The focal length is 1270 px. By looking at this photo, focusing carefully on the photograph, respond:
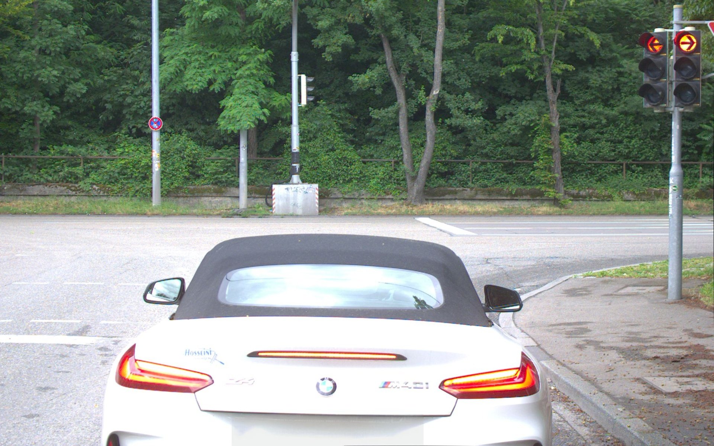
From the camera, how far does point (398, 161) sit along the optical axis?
135 feet

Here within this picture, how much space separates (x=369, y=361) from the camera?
15.3ft

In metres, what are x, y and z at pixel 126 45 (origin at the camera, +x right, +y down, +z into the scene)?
(-8.04, -6.06, 44.80)

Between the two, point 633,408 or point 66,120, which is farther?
point 66,120

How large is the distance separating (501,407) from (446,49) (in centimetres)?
3783

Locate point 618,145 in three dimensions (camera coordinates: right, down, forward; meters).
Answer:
(8.53, -2.36, 41.16)

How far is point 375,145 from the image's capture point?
43.7 metres

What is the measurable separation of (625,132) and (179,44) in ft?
49.0

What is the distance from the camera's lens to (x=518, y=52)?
4033cm

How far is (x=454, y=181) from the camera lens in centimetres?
4146

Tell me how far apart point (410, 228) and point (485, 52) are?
10.2 metres

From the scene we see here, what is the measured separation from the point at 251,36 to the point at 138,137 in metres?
5.00

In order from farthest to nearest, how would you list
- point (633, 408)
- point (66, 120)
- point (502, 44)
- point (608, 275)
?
point (66, 120)
point (502, 44)
point (608, 275)
point (633, 408)

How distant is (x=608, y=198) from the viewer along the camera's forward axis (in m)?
40.8

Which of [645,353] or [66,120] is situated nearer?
[645,353]

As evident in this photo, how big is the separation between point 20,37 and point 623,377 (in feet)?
130

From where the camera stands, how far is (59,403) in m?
8.94

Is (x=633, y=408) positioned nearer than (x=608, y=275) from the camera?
Yes

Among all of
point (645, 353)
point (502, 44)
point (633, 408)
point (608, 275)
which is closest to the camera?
point (633, 408)

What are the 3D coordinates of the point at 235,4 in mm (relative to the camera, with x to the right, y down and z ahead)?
(-3884, -6931, 41507)

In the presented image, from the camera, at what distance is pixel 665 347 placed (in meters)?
11.7

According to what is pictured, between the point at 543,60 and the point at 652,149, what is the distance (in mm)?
4542

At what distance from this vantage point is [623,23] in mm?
49655
